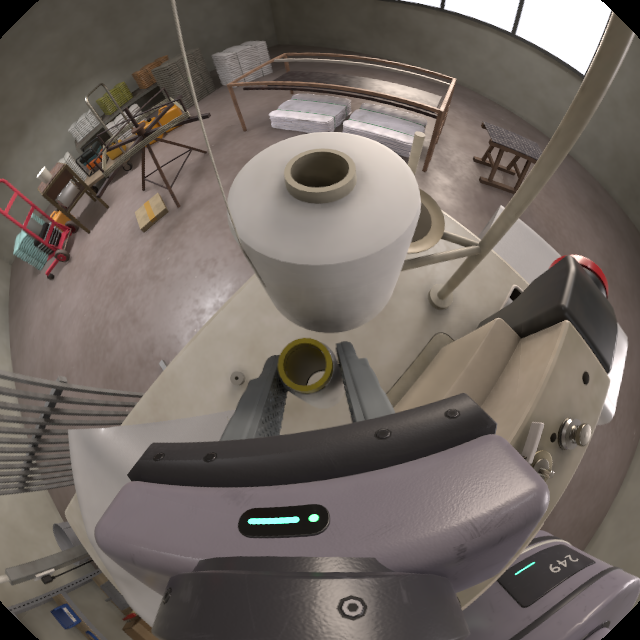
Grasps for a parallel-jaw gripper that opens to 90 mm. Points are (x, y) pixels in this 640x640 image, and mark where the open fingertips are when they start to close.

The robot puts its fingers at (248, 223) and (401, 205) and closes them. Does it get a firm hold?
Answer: No

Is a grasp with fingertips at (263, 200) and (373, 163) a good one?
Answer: Yes

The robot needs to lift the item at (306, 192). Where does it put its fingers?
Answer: [[265, 184], [377, 173]]

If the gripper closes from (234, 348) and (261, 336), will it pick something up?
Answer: No

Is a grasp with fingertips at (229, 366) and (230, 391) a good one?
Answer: No

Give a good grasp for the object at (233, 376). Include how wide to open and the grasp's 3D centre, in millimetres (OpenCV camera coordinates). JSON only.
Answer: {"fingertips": [[236, 392], [240, 365]], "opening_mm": 41, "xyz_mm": [-122, 88, 364]}

